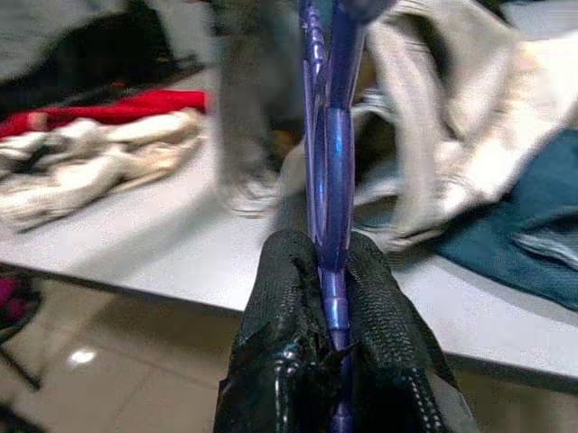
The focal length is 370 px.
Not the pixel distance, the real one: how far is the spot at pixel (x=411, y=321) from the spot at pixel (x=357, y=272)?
1.5 cm.
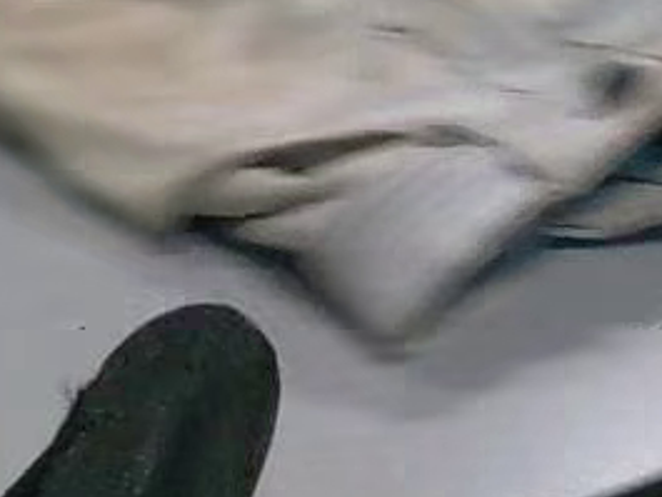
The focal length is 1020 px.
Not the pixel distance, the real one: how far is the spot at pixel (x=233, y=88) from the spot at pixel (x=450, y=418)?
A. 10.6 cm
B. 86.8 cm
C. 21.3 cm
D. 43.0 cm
C
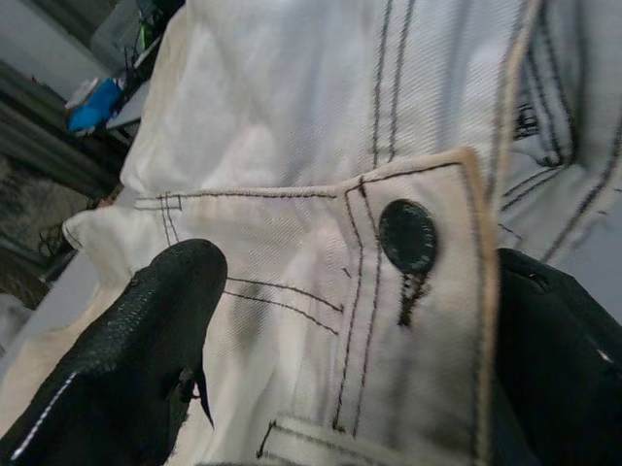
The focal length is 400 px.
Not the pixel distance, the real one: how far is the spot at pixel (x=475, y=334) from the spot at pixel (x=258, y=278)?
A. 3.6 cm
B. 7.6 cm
B
